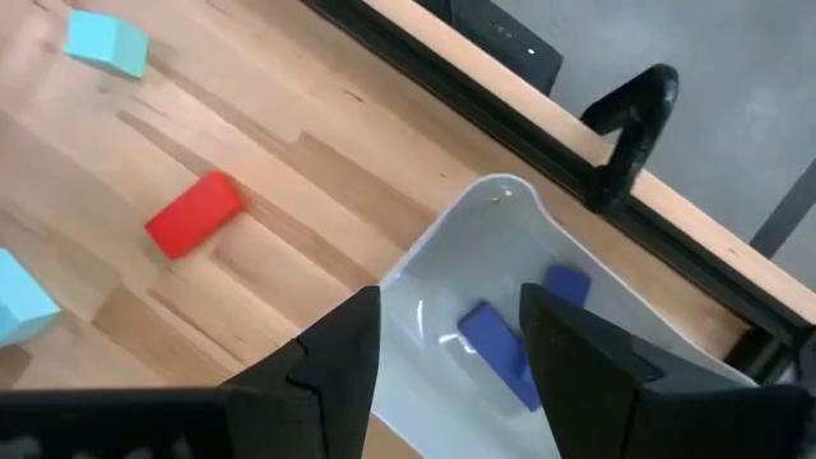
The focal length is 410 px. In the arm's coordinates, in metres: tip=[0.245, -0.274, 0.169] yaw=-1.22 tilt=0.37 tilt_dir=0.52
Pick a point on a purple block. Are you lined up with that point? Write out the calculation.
Purple block: pixel (568, 282)
Going straight down, the gripper lands at: (447, 258)
Gap right in the picture ~ 0.081 m
Gap up in the picture ~ -0.016 m
Picture right, in the arm's axes = (cos(yaw), sin(yaw)) = (cos(-1.22), sin(-1.22)) = (0.344, -0.939)
Picture up, in the arm's axes = (-sin(yaw), cos(yaw)) = (0.939, 0.344)
Move = gap right * picture right + gap up * picture up = 0.081 * (0.344, -0.939) + (-0.016) * (0.939, 0.344) = (0.013, -0.082) m
Goal = tip + move = (0.245, -0.274) + (0.013, -0.082) = (0.258, -0.356) m
Length of the move = sqrt(0.013**2 + (-0.082)**2) = 0.083 m
Lined up (within 0.02 m)? 0.083 >= 0.02, so no
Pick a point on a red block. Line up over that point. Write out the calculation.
Red block: pixel (188, 221)
Going straight down, the gripper lands at: (447, 258)
Gap right in the picture ~ -0.176 m
Gap up in the picture ~ 0.024 m
Picture right, in the arm's axes = (cos(yaw), sin(yaw)) = (cos(-1.22), sin(-1.22)) = (0.344, -0.939)
Picture up, in the arm's axes = (-sin(yaw), cos(yaw)) = (0.939, 0.344)
Move = gap right * picture right + gap up * picture up = -0.176 * (0.344, -0.939) + 0.024 * (0.939, 0.344) = (-0.038, 0.174) m
Goal = tip + move = (0.245, -0.274) + (-0.038, 0.174) = (0.207, -0.100) m
Length of the move = sqrt((-0.038)**2 + 0.174**2) = 0.178 m
Lined up to begin with (within 0.02 m)? 0.178 >= 0.02, so no
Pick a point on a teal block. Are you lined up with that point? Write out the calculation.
Teal block: pixel (109, 43)
Going straight down, the gripper lands at: (447, 258)
Gap right in the picture ~ -0.217 m
Gap up in the picture ~ 0.136 m
Picture right, in the arm's axes = (cos(yaw), sin(yaw)) = (cos(-1.22), sin(-1.22)) = (0.344, -0.939)
Picture up, in the arm's axes = (-sin(yaw), cos(yaw)) = (0.939, 0.344)
Move = gap right * picture right + gap up * picture up = -0.217 * (0.344, -0.939) + 0.136 * (0.939, 0.344) = (0.053, 0.251) m
Goal = tip + move = (0.245, -0.274) + (0.053, 0.251) = (0.298, -0.023) m
Length of the move = sqrt(0.053**2 + 0.251**2) = 0.257 m
Lined up (within 0.02 m)? 0.257 >= 0.02, so no
